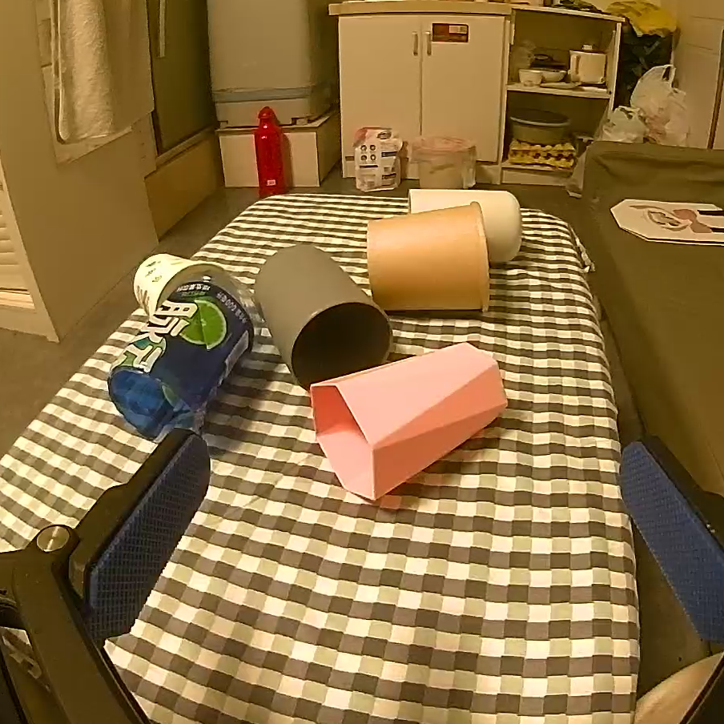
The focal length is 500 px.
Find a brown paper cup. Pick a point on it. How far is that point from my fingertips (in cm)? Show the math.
Where the fingertips would meet: at (421, 428), depth ≈ 12.9 cm
Brown paper cup: at (428, 262), depth ≈ 36.1 cm
Forward = object depth − fingertip depth = 36.1 − 12.9 = 23.2 cm
Right of the fingertips ≈ 0.6 cm
Down from the fingertips ≈ -5.8 cm
Total distance = √(forward² + right² + down²) = √(23.2² + 0.6² + (-5.8)²) = 23.9 cm
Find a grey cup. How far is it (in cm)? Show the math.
Pixel: (330, 330)
Edge pixels: (271, 336), (363, 290)
Apparent size = √((363 − 271)² + (336 − 290)²) = 103 px
Physical size ≈ 6.6 cm
Depth = focal length × physical size / apparent size = 500 × 6.6 / 103 = 32.0 cm
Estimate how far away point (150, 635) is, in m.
0.16
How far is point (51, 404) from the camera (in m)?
0.29
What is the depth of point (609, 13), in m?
1.82
